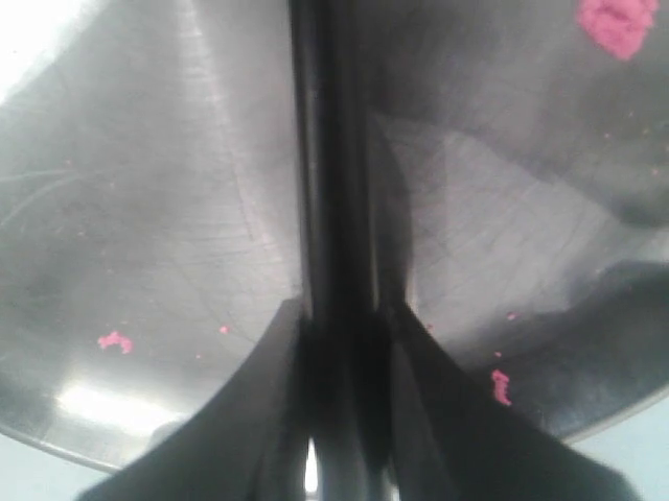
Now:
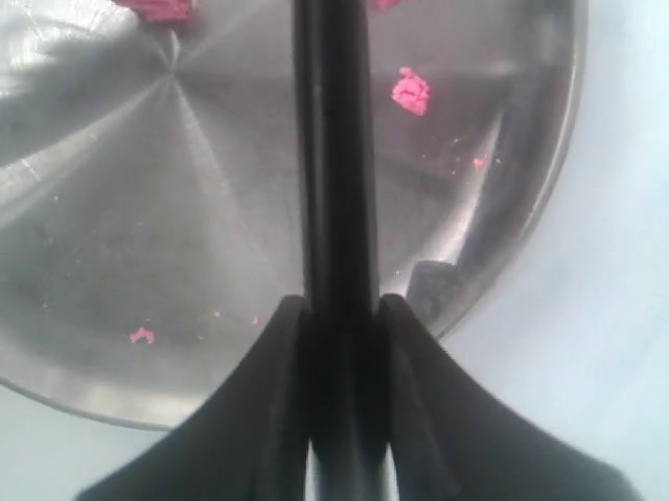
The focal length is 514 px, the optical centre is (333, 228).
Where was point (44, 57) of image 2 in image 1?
out of view
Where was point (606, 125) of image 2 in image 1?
out of view
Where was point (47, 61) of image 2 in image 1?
out of view
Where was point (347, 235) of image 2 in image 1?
moved
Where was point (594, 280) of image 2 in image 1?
out of view
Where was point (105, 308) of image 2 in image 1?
[61, 300]
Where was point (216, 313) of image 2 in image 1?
[222, 328]
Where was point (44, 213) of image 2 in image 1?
out of view
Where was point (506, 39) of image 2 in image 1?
out of view
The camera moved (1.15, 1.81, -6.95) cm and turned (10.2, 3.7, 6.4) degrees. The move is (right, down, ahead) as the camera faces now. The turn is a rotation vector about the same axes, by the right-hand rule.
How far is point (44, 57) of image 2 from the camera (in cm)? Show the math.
Same point in image 1: out of view, so can't triangulate
Depth by eye ≈ 16.7 cm
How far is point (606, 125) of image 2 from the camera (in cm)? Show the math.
Same point in image 1: out of view, so can't triangulate
Depth by eye ≈ 16.8 cm
